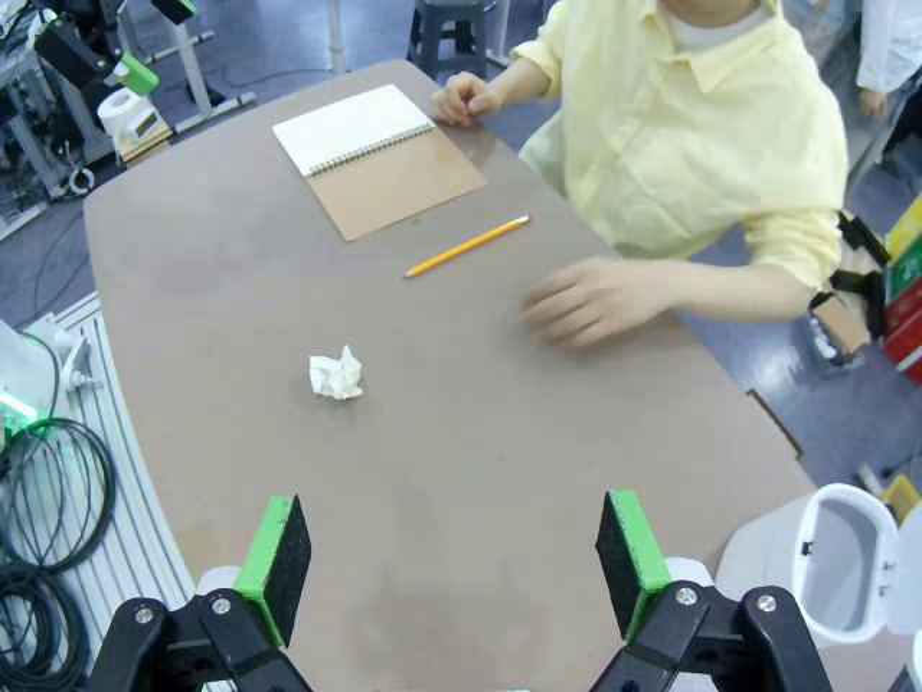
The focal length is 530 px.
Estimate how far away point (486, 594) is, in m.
0.432
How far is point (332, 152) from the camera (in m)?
0.685
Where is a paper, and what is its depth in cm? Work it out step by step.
Position in the image: (339, 372)
Edge pixels: (310, 381), (360, 369)
Size in pixels = √((360 − 310)² + (381 − 369)²) = 51 px
Physical size ≈ 5.3 cm
Depth = focal length × physical size / size in pixels = 530 × 5.3 / 51 = 55.1 cm
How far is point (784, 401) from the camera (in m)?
1.578
